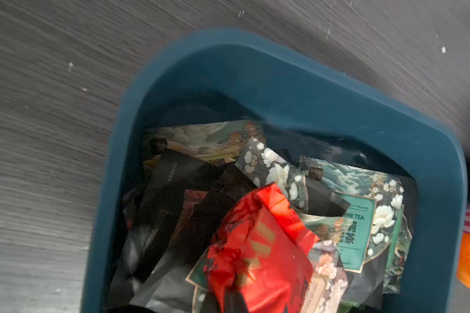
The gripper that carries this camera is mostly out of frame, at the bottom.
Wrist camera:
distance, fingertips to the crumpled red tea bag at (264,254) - 2.8 centimeters
